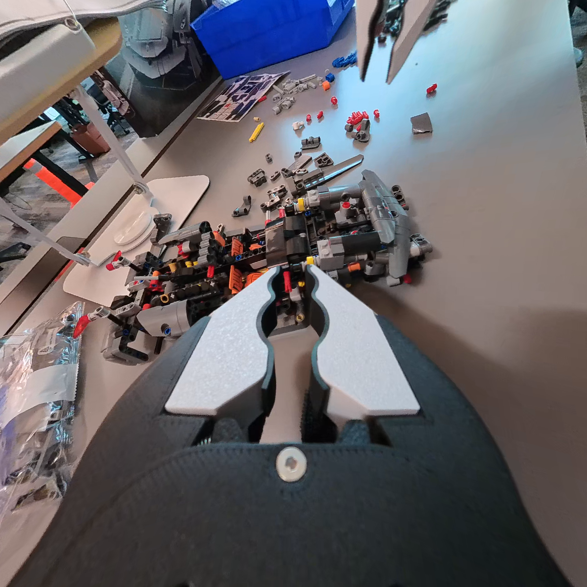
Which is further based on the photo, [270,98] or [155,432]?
[270,98]

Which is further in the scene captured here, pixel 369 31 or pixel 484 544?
pixel 369 31

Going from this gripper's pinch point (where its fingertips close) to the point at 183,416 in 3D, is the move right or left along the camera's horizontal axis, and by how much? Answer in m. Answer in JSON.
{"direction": "left", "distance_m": 0.028}

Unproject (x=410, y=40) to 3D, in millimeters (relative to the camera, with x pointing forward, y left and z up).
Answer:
(219, -104, 225)

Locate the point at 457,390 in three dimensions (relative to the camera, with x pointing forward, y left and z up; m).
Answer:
(0.068, -0.045, -0.027)

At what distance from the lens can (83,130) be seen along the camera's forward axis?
3286mm

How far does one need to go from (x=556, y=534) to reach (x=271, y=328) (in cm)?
14.8

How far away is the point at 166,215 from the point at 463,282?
0.336m

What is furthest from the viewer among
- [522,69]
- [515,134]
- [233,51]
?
[233,51]

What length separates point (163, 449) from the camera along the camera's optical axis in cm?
5.5

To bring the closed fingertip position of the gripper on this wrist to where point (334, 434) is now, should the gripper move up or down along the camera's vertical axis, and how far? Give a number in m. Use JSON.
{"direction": "down", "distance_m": 0.100}

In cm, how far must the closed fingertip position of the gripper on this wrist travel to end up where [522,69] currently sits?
32.9

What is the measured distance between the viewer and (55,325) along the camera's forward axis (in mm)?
281

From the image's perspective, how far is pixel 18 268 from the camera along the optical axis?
1.490ft

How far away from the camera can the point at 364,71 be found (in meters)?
0.246

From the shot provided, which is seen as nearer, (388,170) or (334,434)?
(334,434)

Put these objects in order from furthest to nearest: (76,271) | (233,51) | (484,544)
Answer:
(233,51)
(76,271)
(484,544)

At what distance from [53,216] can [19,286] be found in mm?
3535

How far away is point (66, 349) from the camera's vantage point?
260 millimetres

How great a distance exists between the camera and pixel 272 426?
164mm

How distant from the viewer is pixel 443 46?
32.5cm

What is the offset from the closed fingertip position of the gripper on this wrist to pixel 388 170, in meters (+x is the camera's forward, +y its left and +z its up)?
(0.095, -0.095, 0.108)

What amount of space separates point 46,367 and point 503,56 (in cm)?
57.8

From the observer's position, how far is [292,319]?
0.615ft

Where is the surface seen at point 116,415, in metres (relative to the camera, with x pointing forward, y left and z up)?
(0.062, 0.044, -0.030)

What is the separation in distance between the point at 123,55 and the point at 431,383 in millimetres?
717

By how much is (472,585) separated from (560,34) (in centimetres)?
45.9
